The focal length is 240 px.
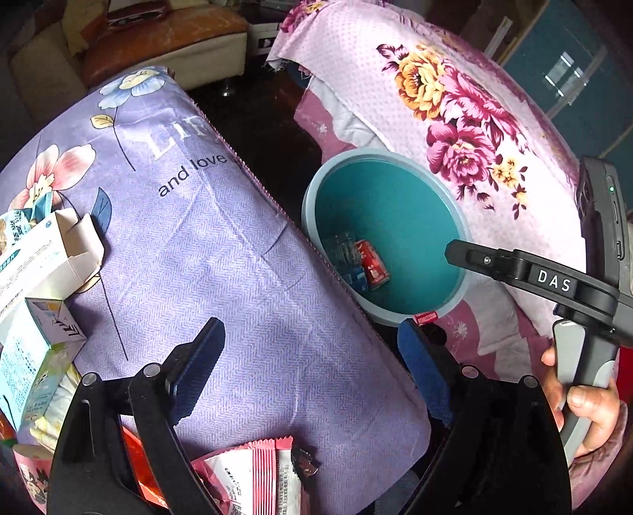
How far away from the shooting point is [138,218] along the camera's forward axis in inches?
6.09

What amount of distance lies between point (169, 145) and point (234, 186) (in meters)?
0.081

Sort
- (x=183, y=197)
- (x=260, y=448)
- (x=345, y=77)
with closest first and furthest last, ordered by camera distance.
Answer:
(x=260, y=448) < (x=183, y=197) < (x=345, y=77)

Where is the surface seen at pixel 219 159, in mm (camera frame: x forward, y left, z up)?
(189, 78, 86)

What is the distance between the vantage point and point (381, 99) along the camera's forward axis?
36.9 centimetres

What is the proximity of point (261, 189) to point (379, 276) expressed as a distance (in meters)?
0.311

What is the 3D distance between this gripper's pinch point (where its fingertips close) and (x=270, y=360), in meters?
0.041

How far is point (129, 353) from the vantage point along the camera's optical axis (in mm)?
121

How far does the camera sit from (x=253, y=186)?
198 millimetres

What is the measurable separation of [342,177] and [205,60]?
0.819 metres

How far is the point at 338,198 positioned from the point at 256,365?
0.942 ft

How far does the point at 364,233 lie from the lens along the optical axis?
18.73 inches

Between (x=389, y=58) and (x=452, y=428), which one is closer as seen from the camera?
(x=452, y=428)

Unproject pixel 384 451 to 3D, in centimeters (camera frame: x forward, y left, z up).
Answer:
(13.2, -5.6, -14.4)

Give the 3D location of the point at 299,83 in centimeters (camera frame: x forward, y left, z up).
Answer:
(52.3, 2.5, 45.9)

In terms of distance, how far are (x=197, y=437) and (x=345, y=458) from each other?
0.102m

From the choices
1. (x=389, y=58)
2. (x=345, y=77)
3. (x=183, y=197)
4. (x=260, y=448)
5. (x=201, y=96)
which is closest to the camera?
(x=260, y=448)

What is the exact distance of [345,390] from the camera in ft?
0.474

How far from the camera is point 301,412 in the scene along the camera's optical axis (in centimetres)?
13.4

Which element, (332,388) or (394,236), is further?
(394,236)

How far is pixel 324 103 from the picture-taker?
503mm

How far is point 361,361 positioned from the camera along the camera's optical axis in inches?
6.08

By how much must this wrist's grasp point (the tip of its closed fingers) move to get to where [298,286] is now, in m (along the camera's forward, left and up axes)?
(0.033, 0.007, 0.015)

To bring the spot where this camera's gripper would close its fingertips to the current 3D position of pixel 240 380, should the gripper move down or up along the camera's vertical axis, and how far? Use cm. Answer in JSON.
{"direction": "down", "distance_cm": 4.3}

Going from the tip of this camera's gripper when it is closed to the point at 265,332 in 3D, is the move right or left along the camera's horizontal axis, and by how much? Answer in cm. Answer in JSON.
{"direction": "left", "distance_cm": 2.8}

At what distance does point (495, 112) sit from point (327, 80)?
1.155 ft
